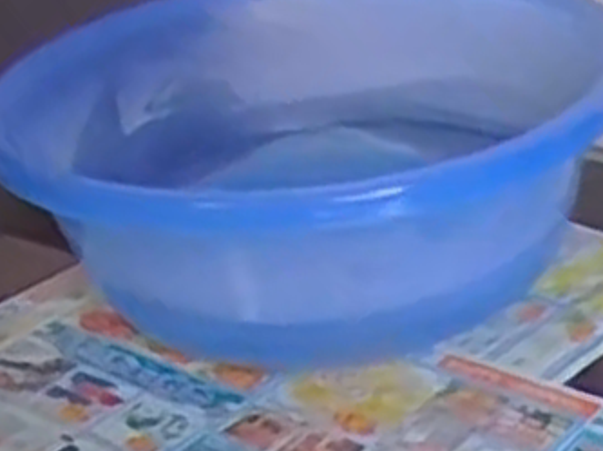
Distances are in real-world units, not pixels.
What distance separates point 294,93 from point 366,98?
0.159 ft

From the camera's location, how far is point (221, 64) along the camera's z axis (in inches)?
33.09

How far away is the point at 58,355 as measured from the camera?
27.62 inches

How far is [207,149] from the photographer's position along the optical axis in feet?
2.80

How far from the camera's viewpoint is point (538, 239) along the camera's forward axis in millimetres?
642

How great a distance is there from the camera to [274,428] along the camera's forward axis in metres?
0.61

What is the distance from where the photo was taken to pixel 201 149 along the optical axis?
2.796 feet

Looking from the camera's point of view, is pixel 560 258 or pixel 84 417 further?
pixel 560 258

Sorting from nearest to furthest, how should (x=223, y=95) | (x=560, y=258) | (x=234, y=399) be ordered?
(x=234, y=399), (x=560, y=258), (x=223, y=95)

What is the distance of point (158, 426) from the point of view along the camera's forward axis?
62.9cm

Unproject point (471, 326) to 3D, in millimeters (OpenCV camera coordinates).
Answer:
(84, 50, 660)

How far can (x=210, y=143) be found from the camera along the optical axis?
853mm

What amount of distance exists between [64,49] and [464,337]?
28.3cm

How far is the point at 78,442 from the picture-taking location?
0.62m

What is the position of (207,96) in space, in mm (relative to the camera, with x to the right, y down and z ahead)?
(-58, -79, 847)

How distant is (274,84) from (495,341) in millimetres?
278

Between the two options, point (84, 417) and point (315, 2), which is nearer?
point (84, 417)

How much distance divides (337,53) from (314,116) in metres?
0.04

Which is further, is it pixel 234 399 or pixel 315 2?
pixel 315 2

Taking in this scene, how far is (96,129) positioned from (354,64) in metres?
0.18

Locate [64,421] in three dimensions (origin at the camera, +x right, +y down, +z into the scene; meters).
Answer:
(-0.112, 0.093, 0.643)

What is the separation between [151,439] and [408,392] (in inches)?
4.75

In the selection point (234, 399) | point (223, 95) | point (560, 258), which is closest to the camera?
point (234, 399)
